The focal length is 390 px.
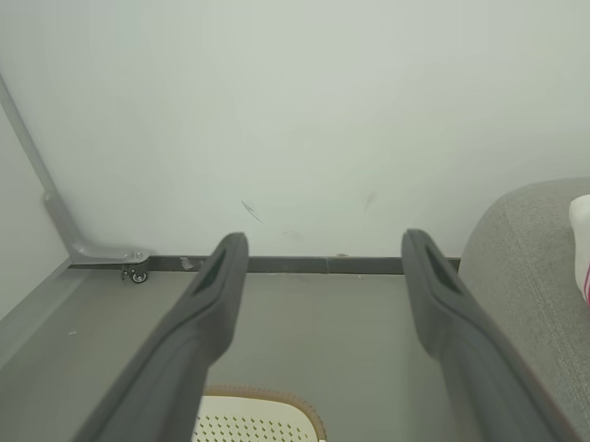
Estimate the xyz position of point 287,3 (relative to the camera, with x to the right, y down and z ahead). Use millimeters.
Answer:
(-11, -357, 679)

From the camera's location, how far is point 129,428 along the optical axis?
60mm

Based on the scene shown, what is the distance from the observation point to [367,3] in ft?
2.132

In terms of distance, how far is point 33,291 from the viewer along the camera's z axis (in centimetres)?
92.0

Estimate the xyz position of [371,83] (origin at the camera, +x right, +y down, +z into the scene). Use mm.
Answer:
(137, -240, 711)

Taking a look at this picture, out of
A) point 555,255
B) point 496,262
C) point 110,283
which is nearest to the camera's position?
point 555,255

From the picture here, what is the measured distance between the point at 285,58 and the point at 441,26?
26.2cm

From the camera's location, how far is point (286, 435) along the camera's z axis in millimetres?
536

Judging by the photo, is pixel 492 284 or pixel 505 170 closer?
pixel 492 284

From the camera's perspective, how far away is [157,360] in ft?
0.240

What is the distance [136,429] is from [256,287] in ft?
2.950

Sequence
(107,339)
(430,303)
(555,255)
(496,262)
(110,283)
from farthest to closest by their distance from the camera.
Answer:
(110,283) > (107,339) > (496,262) > (555,255) > (430,303)

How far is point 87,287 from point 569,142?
1.130 m

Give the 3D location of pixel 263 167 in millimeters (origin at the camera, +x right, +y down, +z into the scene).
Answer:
(-64, -113, 846)

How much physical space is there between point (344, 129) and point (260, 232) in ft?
1.043

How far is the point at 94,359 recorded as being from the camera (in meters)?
0.812

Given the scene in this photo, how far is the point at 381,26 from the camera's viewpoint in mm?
662

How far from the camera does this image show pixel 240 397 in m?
0.517

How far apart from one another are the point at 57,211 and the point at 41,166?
112 millimetres

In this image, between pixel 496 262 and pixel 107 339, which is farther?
pixel 107 339

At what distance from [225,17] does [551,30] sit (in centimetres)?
52.7

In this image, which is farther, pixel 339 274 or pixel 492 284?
pixel 339 274

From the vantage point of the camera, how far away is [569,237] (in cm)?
36.3
